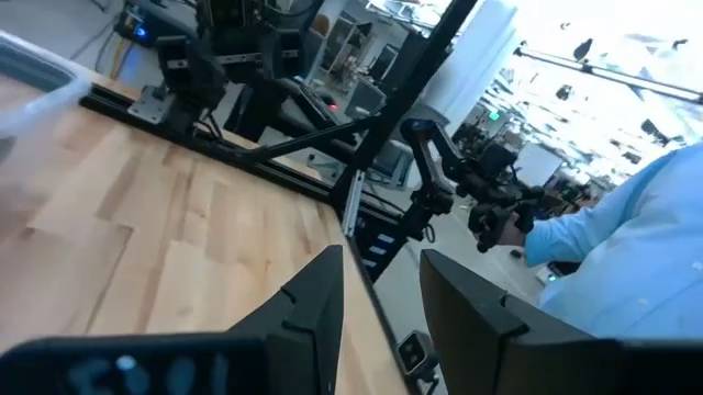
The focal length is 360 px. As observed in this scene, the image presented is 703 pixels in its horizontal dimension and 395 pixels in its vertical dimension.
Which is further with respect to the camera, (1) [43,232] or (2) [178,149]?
(2) [178,149]

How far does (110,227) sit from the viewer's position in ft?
1.400

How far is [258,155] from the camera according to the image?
0.760m

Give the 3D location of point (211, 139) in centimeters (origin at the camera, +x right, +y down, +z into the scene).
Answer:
(-29.7, -12.5, 73.6)

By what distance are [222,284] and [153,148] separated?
32.7 centimetres

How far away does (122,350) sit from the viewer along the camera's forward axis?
0.116ft

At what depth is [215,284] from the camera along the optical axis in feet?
1.470

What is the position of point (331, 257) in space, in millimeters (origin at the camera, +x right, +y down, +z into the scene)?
(-6, 16, 98)

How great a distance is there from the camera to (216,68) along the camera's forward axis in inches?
19.47

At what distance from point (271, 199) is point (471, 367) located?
681 millimetres

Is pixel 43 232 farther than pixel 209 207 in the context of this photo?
No

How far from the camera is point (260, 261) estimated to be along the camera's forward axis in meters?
0.537

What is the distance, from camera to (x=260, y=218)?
2.096ft

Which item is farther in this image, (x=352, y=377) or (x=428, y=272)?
(x=352, y=377)

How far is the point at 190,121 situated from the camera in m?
0.667

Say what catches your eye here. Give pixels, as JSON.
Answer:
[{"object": "light blue shirt", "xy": [626, 263]}]

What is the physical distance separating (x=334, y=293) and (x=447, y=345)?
0.030m

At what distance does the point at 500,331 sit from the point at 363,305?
554 millimetres
